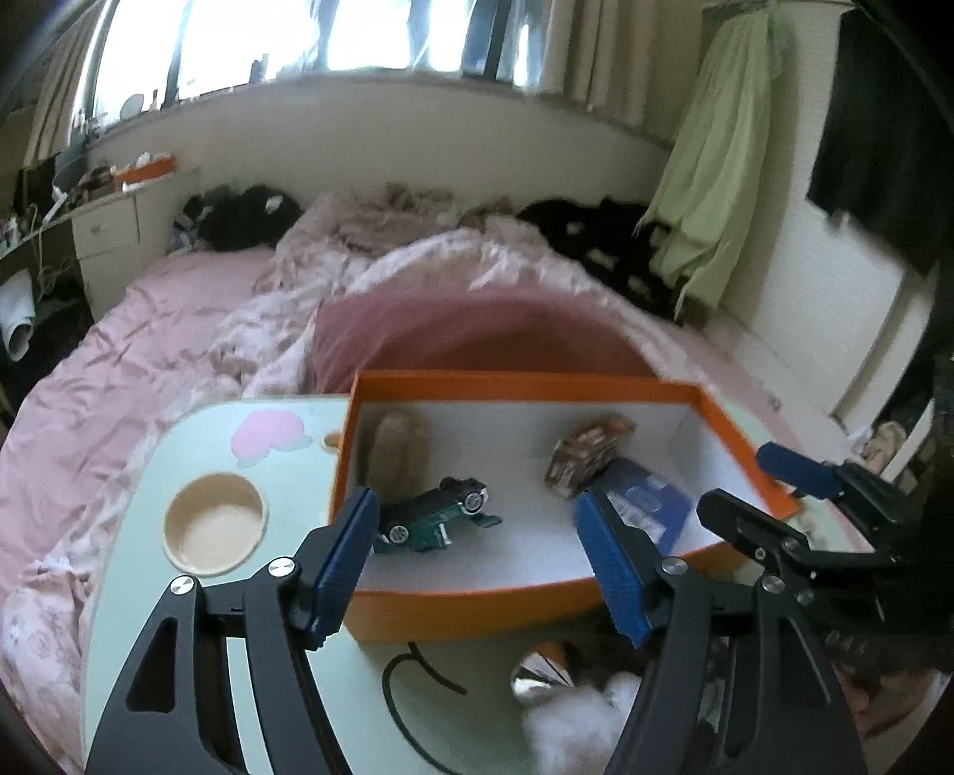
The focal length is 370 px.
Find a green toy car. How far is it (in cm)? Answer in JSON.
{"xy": [436, 519], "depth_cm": 17.3}
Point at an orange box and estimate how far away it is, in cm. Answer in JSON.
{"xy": [537, 603], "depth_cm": 11.9}
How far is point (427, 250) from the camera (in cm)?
51.4
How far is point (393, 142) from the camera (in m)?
0.888
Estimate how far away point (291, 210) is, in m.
0.904
